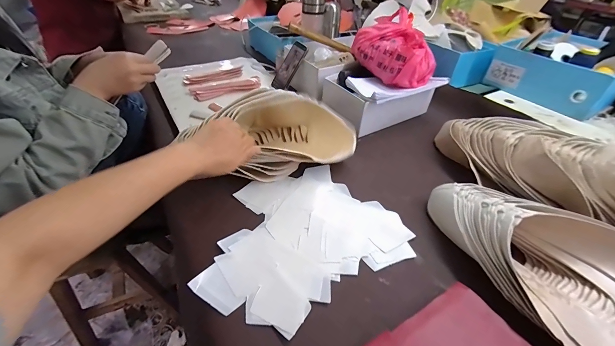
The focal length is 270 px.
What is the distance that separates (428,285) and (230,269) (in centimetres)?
27.5

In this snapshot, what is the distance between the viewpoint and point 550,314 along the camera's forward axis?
1.006ft

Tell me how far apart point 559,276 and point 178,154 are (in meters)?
0.549

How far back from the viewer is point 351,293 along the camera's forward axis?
1.210ft

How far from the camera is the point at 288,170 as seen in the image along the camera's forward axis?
21.29 inches

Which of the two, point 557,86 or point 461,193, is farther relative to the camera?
point 557,86

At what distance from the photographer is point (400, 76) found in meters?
0.626

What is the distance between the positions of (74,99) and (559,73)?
97.9 cm

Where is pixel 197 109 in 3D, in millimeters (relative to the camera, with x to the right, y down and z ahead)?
(-270, -155, 671)

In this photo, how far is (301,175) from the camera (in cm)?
52.9

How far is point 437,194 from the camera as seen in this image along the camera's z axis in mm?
462

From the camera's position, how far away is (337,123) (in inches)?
21.84

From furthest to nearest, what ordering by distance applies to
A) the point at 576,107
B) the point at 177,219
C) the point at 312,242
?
the point at 576,107, the point at 177,219, the point at 312,242

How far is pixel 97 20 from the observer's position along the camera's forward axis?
1361 mm

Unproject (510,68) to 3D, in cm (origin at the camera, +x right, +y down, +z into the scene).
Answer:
(49.6, -25.4, 66.5)

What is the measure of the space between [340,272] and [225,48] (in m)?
0.970

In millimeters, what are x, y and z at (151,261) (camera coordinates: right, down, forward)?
(-667, 376, 1166)

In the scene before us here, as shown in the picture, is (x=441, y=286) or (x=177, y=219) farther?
(x=177, y=219)

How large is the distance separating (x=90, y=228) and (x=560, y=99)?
2.908 ft

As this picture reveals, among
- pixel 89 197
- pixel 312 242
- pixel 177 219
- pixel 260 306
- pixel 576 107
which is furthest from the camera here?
pixel 576 107

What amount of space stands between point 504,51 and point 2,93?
1010mm

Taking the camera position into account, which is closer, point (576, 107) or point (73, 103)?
point (73, 103)

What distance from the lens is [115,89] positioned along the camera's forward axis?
509 mm
